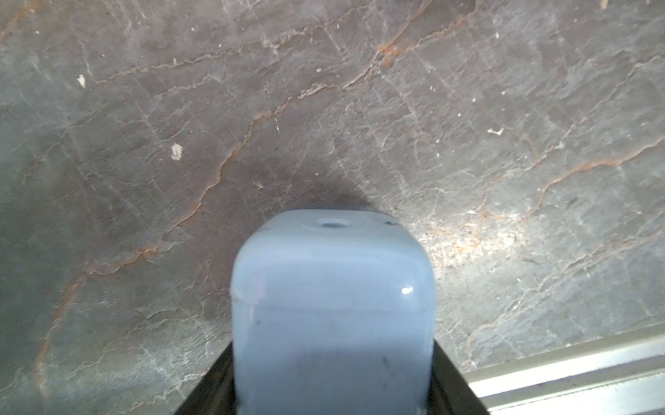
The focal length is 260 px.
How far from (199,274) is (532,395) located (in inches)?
7.73

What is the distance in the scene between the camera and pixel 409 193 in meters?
0.139

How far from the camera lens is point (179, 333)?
149 millimetres

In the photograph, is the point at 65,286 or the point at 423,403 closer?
the point at 423,403

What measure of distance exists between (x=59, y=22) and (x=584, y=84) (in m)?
0.267

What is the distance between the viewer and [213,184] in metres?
0.139

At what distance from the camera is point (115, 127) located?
13.6cm

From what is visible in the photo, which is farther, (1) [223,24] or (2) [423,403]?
(1) [223,24]

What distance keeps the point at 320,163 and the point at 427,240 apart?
6.8 centimetres

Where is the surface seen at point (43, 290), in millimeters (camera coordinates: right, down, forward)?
(-164, 44, 147)

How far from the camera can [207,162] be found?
138mm

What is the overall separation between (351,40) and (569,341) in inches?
7.49

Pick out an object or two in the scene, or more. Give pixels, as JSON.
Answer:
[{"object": "blue pencil sharpener", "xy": [333, 298]}]

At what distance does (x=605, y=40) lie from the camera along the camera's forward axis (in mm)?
129

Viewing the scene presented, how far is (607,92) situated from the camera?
0.132 metres

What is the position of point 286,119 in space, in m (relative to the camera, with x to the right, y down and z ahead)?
(-0.024, -0.043, 0.135)

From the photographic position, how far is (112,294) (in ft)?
0.481
